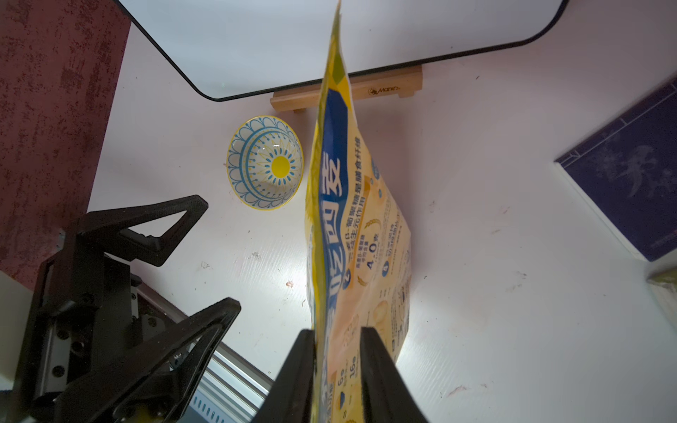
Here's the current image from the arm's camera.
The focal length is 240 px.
Which way is the bowl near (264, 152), left or right of the gripper jaws? Tell me briefly.
Left, no doubt.
my fingertips and the wooden stand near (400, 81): how far apart? Tell me briefly.
0.266 metres from the fingertips.
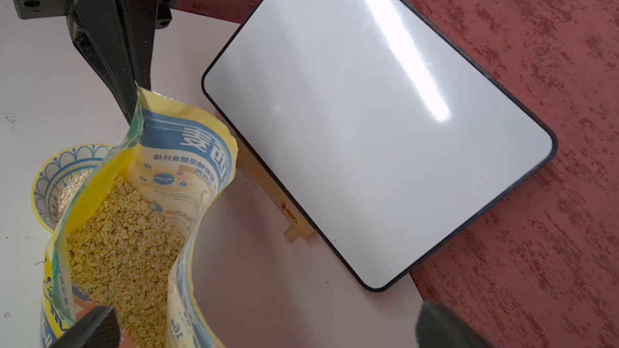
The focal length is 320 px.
Which way is the blue-rimmed bowl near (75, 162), left or right of the gripper jaws? Tell me briefly.
Left, no doubt.
my fingertips and the whiteboard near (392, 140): how far apart? Tell me briefly.
0.395 metres from the fingertips.
